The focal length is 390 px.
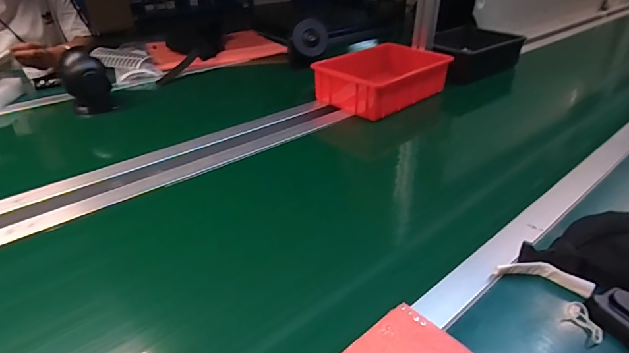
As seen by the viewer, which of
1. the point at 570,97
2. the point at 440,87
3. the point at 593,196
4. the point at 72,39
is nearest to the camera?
the point at 593,196

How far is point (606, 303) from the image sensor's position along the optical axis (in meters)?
0.388

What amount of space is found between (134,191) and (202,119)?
0.667m

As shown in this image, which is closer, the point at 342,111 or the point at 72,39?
the point at 342,111

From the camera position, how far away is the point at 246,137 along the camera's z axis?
0.761 meters

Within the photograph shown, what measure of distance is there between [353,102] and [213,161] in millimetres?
339

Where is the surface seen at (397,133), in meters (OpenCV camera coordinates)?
(0.211, -0.109, 0.979)

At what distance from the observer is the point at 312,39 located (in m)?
1.106

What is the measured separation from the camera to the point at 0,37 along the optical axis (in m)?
1.166

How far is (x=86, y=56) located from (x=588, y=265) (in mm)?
958

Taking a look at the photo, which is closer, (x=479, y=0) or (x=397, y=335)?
(x=397, y=335)

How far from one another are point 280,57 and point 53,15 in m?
0.724

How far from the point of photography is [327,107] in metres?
0.899

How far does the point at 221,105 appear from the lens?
1293 mm

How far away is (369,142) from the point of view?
0.912 metres

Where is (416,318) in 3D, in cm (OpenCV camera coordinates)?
(10.1, 14.1, 38.5)

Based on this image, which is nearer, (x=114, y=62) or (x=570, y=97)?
(x=114, y=62)

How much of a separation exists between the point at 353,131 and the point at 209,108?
58.1 cm

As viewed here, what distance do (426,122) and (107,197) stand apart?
0.754 metres

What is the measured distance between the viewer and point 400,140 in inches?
40.21

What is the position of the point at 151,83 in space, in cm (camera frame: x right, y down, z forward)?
(-45.0, -25.6, 106.9)

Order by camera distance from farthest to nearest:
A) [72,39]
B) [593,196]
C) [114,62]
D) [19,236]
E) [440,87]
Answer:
[72,39] > [114,62] > [440,87] > [593,196] > [19,236]

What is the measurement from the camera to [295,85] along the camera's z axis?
1388 millimetres
